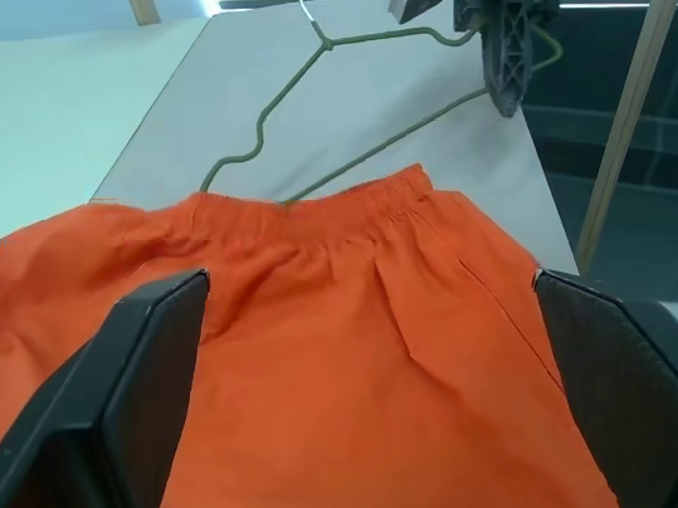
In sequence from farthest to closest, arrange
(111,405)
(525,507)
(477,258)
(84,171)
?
(84,171), (477,258), (525,507), (111,405)

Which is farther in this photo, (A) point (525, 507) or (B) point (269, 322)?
(B) point (269, 322)

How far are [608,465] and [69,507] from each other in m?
0.079

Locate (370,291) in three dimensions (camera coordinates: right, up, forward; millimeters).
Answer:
(20, -23, 313)

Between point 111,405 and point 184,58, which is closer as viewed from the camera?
point 111,405

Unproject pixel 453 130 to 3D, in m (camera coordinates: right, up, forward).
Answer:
(0.102, 0.111, 0.450)

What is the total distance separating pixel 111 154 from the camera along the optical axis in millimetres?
526

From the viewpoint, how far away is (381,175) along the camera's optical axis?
42.2 centimetres

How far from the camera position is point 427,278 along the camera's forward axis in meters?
0.301

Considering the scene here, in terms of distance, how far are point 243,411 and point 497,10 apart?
0.313 meters

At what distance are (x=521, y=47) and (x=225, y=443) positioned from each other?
32.8 cm

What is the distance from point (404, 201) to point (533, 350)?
0.420 ft

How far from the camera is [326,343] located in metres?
0.294

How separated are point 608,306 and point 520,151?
361mm

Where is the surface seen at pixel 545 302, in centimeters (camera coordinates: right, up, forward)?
(4.3, -1.0, 10.5)

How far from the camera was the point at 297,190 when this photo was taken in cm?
42.8

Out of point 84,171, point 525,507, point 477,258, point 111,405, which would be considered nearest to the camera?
point 111,405

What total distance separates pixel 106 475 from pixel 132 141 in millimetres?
538

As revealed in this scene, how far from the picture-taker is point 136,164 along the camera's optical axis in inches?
19.89

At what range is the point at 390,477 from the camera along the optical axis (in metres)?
0.234

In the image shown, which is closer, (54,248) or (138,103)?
(54,248)

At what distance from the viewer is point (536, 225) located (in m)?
0.360

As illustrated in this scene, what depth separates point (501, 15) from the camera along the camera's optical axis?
1.144ft
